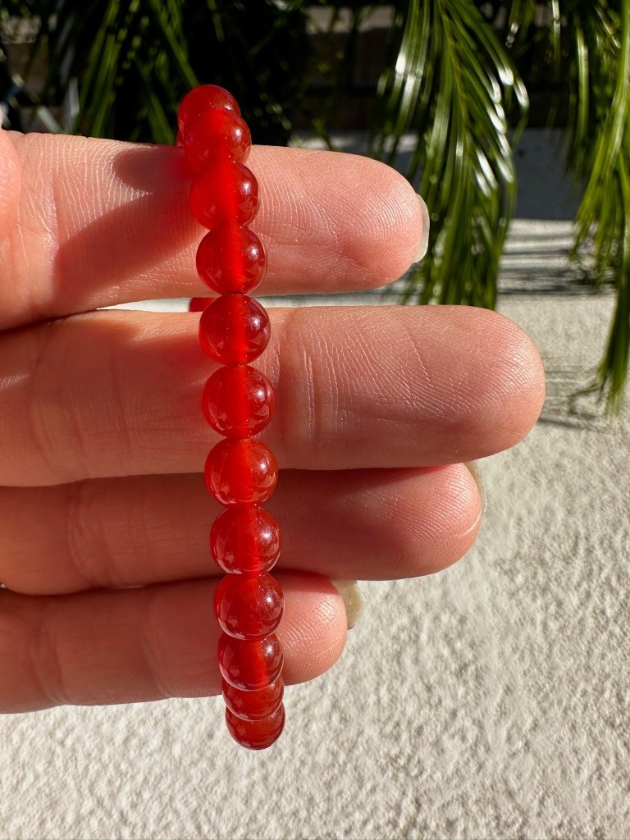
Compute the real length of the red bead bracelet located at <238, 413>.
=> ~7.2 centimetres
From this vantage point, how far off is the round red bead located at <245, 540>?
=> ~13.4 centimetres
